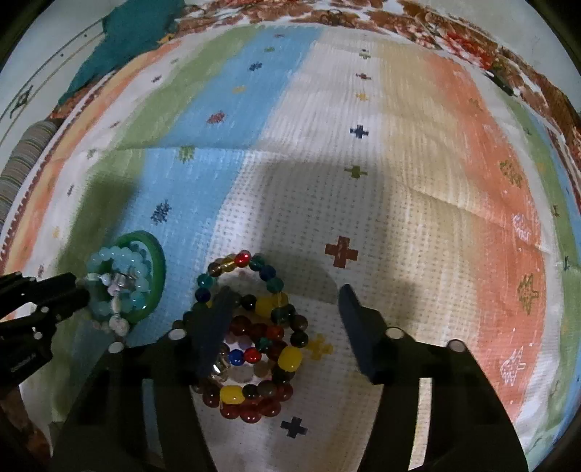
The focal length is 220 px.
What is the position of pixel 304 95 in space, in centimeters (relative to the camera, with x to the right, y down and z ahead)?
(1.5, -14.5, 19.7)

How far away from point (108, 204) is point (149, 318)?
127 mm

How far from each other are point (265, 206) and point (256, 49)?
300 millimetres

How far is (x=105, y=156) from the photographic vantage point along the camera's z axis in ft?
0.64

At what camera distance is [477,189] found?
5.68 inches

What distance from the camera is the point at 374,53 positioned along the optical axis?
0.24 m

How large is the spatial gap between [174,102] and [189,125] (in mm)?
73

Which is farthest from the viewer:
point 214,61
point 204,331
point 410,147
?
point 214,61

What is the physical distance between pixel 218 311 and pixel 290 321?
0.04 metres

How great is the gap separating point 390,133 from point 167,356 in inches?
8.55

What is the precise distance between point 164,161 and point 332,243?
16.8 centimetres

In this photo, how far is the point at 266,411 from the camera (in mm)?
100

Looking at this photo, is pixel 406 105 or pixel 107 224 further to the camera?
pixel 406 105

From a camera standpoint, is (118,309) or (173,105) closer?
(118,309)

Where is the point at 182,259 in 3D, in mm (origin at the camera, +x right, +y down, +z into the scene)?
(-75, 16, 143)

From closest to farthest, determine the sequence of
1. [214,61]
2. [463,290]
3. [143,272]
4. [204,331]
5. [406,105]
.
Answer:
[204,331] → [463,290] → [143,272] → [406,105] → [214,61]

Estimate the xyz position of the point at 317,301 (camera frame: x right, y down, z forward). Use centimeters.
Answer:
(1.6, 3.7, 12.5)

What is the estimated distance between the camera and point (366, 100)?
0.19m

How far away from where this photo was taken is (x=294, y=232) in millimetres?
140

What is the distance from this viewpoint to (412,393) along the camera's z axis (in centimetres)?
4.5

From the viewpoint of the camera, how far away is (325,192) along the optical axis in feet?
0.48

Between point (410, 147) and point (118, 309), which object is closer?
point (118, 309)

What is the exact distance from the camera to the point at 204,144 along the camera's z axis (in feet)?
0.59
